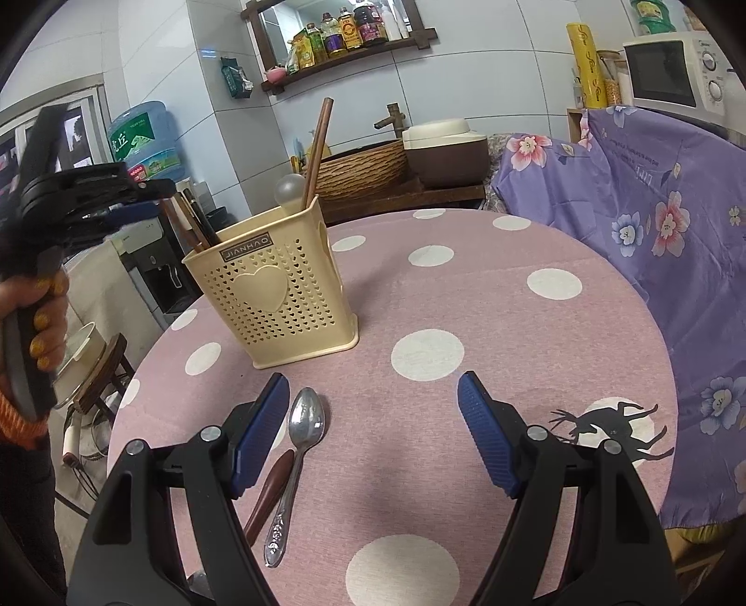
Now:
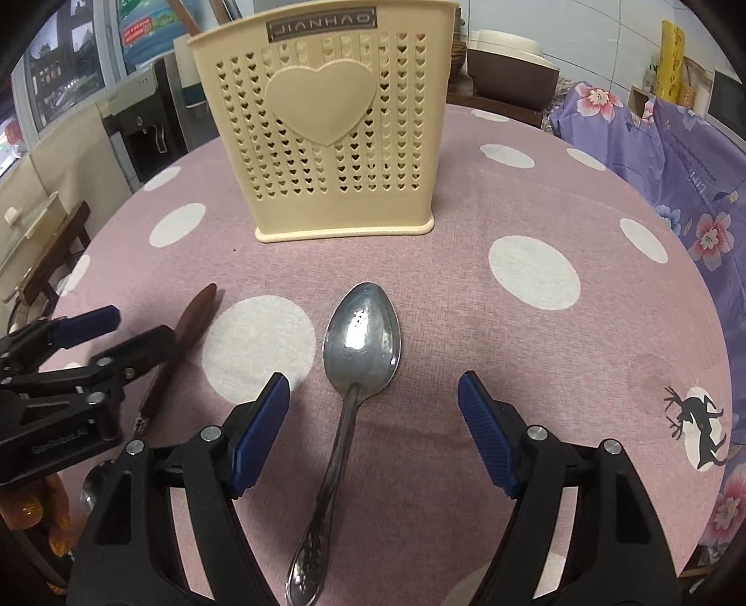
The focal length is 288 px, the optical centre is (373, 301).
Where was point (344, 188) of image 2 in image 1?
[293, 332]
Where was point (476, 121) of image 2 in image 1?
[414, 226]
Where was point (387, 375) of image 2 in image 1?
[319, 435]
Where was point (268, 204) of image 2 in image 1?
[255, 347]
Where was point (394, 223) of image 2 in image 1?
[331, 345]
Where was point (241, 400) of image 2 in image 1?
hidden
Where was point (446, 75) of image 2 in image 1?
[321, 255]
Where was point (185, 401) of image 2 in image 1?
hidden
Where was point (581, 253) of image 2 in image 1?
[473, 327]
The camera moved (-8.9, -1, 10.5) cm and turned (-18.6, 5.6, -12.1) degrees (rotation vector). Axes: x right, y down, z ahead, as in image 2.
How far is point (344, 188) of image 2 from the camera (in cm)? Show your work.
Same point in image 1: (293, 332)
Lens distortion: small
Corrected for the turn = (293, 332) rotated by (18.6, -5.6, 12.1) degrees = (264, 215)
Parallax in x = 264 - 344 = -80 px
Pixels from centre = 264 - 373 = -109 px
Depth = (focal length * move right - pixels from centre * move ahead) / parallax = (288 * (-8.9) - (-109) * 10.5) / (-80) = (-2563.2 - (-1144.5)) / (-80) = -1418.7 / (-80) = 17.7 cm
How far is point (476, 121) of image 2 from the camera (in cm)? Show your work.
Same point in image 1: (414, 226)
Lens distortion: too large to triangulate
Depth by eye: about 37.3 cm
